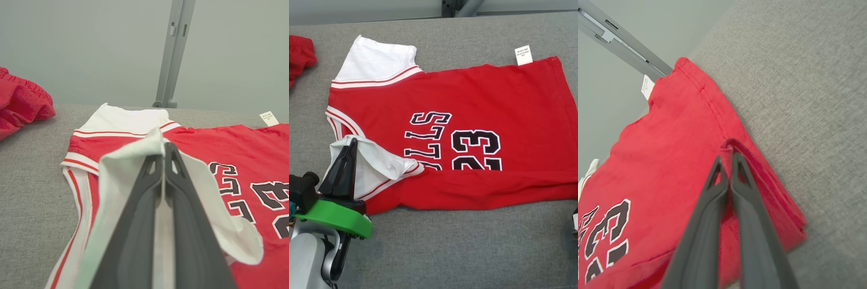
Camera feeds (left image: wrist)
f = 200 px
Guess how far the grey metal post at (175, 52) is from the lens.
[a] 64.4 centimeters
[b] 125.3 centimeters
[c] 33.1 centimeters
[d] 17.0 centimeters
a

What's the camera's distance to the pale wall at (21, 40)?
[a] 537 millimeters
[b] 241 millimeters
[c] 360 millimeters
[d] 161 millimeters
a

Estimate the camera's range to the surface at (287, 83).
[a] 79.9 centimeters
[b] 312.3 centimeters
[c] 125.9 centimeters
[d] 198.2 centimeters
a

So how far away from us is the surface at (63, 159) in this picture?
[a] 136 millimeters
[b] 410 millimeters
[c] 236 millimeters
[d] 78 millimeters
c

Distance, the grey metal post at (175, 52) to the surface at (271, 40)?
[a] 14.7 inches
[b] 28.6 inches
a

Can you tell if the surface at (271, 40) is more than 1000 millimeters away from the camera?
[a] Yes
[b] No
b

